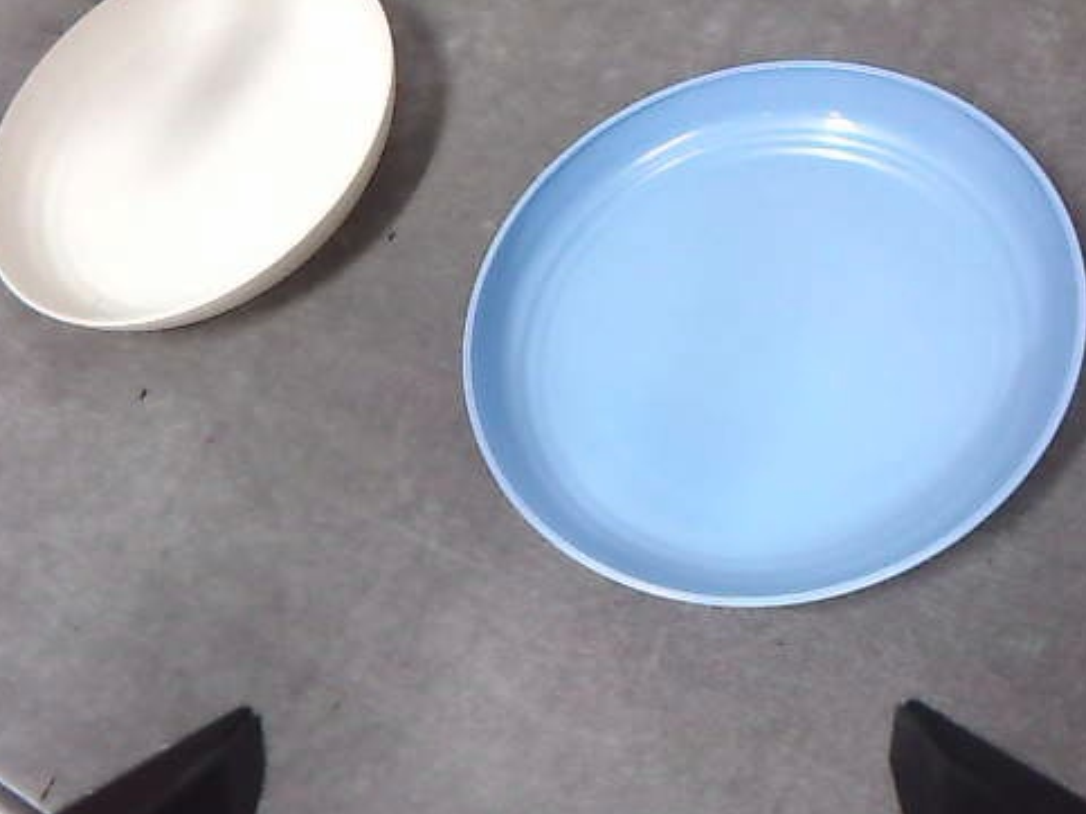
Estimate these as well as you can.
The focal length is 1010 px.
Were the photo reflected across its horizontal midline, where would the blue plate at (774,329) end up, right or left?
A) right
B) left
A)
Were the photo reflected across its vertical midline, where would the white plate at (189,138) end up, right or left?
A) left
B) right
B)
A crop window starts centred on the image; to move it farther from the white plate at (189,138), should it slide right or left?
A) left
B) right
B)
